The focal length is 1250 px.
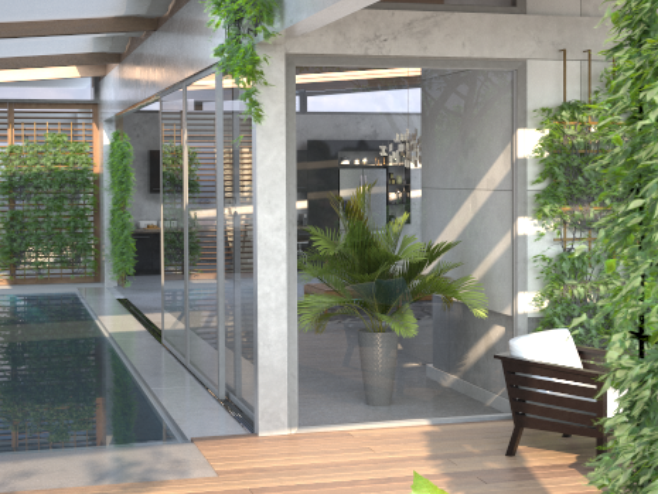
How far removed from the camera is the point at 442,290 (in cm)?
911

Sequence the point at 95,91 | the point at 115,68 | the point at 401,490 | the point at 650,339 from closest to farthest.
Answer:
the point at 650,339 < the point at 401,490 < the point at 115,68 < the point at 95,91

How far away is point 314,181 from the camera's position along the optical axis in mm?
8824

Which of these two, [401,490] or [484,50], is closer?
[401,490]

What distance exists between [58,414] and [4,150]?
1175cm

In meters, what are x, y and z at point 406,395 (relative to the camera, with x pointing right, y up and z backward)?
(0.56, -1.07, -9.08)

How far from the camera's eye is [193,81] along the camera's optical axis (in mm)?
11352

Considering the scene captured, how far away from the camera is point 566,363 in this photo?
27.2ft

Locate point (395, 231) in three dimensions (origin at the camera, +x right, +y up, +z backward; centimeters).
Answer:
(48, 11, -899)

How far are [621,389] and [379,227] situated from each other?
5.38 meters

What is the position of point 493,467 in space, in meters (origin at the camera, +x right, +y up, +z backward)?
(1.01, -1.36, -7.74)

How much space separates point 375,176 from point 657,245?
541 centimetres

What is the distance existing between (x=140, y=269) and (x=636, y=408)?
20.0 metres

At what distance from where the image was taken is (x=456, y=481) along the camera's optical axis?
24.3 ft

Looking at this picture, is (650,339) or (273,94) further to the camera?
(273,94)

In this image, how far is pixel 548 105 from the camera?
9.22m

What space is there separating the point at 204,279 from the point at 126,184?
8810 millimetres

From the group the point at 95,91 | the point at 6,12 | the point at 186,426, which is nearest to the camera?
the point at 186,426

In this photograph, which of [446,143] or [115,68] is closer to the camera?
[446,143]

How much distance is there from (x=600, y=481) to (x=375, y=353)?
536 cm

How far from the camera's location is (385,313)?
9.01 m

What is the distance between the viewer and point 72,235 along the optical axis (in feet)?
70.5

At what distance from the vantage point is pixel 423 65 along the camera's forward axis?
29.3ft
